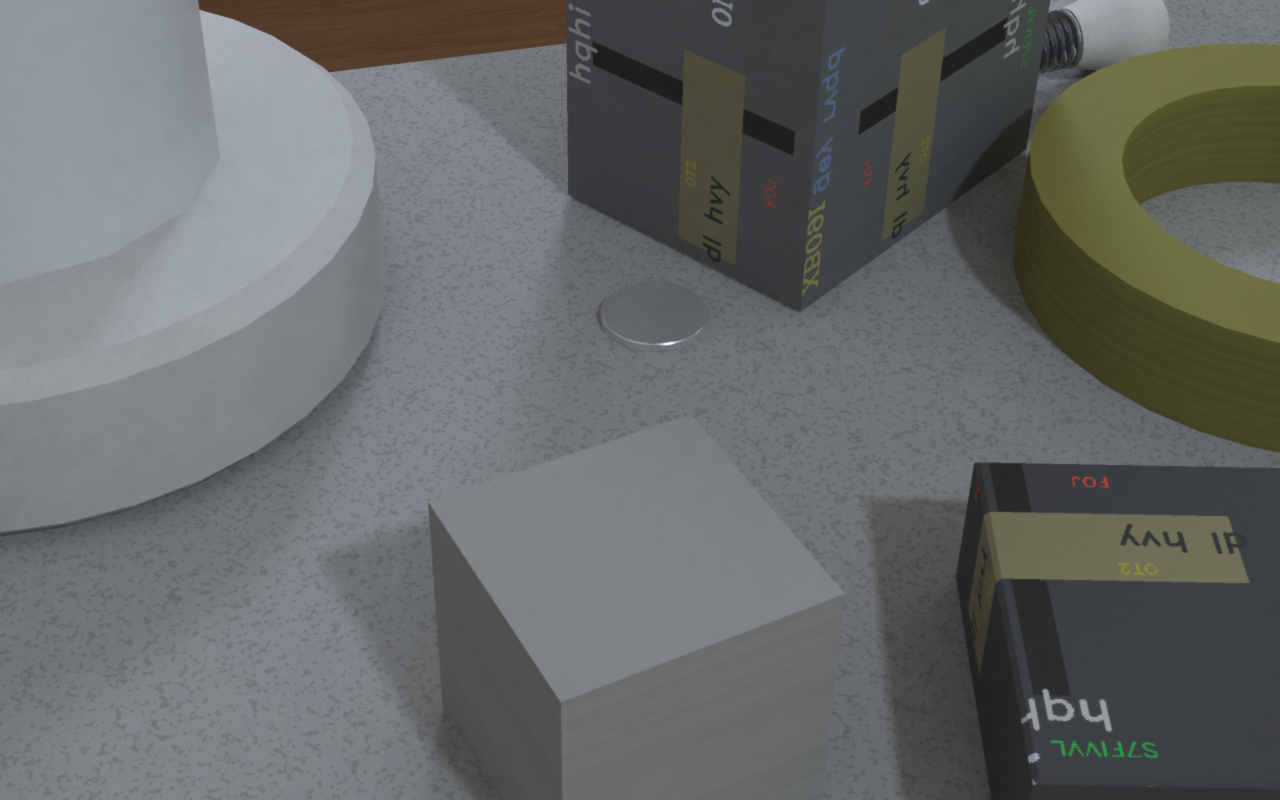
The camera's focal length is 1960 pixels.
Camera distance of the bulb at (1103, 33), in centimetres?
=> Looks like 45.1 centimeters.
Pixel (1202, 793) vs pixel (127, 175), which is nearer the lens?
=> It looks like pixel (1202, 793) is nearer.
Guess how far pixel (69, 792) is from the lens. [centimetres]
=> The depth is 29.4 centimeters.
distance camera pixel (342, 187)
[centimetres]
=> Pixel (342, 187) sits about 36.0 centimeters away.
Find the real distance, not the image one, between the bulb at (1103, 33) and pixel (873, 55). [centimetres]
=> Just about 10.6 centimeters.
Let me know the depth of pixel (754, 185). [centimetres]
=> The camera is 38.1 centimeters from pixel (754, 185).
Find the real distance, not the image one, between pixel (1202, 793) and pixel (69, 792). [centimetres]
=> It's about 16.4 centimeters.
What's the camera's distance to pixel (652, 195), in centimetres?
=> Depth: 40.3 centimeters.
